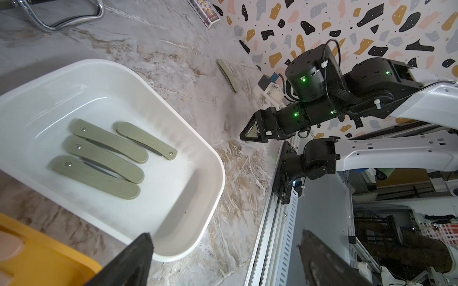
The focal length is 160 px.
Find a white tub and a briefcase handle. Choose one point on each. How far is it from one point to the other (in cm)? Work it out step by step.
White tub: at (198, 173), depth ≈ 30.3 cm
Briefcase handle: at (61, 17), depth ≈ 24.4 cm
Gap across the image ≈ 30.3 cm
Depth gap = 30.3 - 24.4 = 5.9 cm
Total distance = √(gap across the image² + depth gap²) = √(30.3² + 5.9²) = 30.9 cm
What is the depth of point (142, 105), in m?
0.253
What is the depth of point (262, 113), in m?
0.347
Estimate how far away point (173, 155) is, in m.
0.282
